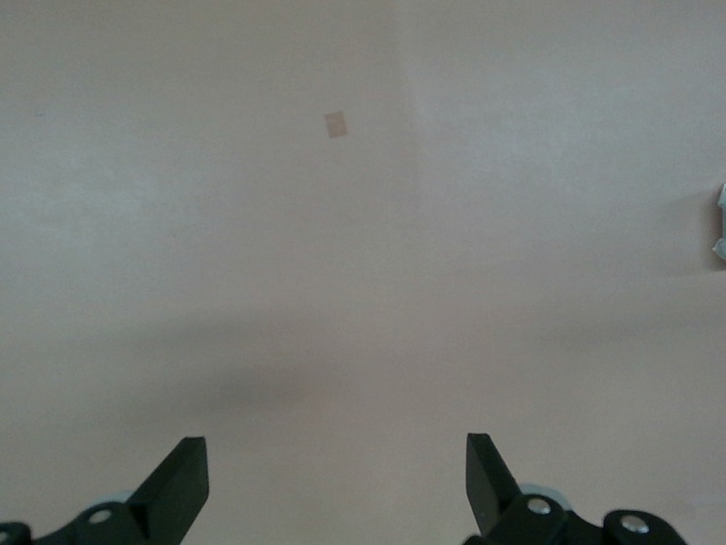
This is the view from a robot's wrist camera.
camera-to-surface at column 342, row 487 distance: 60.8 cm.
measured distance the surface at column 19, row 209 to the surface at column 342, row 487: 56.0 cm.
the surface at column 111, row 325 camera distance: 57.7 cm.
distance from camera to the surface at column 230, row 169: 55.1 cm.
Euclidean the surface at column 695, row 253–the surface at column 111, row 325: 77.1 cm.
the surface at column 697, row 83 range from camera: 53.8 cm.
